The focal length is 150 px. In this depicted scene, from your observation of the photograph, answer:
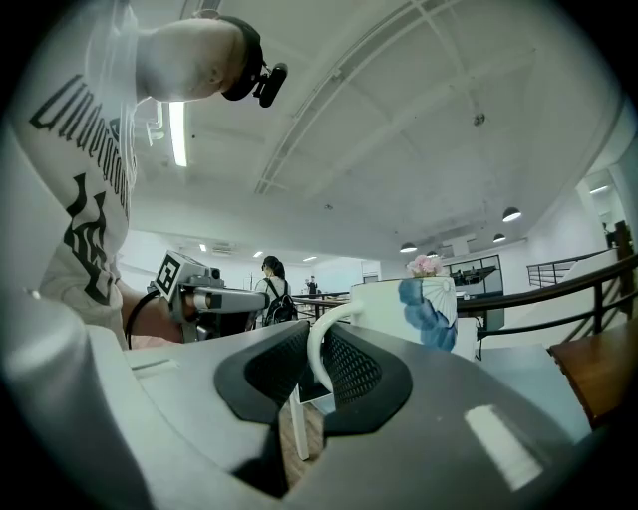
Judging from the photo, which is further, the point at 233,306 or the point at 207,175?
the point at 207,175

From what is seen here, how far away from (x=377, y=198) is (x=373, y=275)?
3299 millimetres

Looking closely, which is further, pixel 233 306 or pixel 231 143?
pixel 231 143

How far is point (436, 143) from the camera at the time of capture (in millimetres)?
2170

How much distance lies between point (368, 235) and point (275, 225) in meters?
3.238

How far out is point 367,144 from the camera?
7.904 feet

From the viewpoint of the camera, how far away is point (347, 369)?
3.02 inches

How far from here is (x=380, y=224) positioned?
5347mm

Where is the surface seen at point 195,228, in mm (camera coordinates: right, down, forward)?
(-2663, -451, 2672)

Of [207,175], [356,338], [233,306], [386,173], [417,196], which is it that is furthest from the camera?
[417,196]

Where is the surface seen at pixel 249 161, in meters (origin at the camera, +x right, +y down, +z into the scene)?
(-1.367, -1.704, 2.520)

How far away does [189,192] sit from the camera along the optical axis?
256.7 cm

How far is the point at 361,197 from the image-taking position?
4.036 meters

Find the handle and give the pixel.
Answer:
(315, 352)

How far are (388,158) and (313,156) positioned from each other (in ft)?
5.158

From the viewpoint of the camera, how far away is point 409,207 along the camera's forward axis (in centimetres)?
442.9

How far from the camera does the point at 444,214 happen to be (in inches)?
184.37

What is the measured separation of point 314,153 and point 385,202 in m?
2.685

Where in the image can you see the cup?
[425,312]
